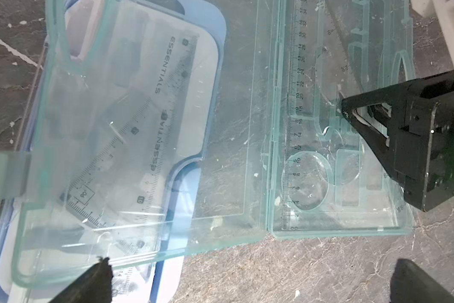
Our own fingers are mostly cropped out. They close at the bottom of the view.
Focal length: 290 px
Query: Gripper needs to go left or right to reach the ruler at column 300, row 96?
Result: right
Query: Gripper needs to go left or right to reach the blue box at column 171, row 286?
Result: left
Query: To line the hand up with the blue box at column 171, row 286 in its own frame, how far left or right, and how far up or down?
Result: left 5.3 cm and down 8.8 cm
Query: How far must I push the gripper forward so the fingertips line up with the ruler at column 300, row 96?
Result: 17.1 cm
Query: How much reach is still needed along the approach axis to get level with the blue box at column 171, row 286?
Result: 5.9 cm
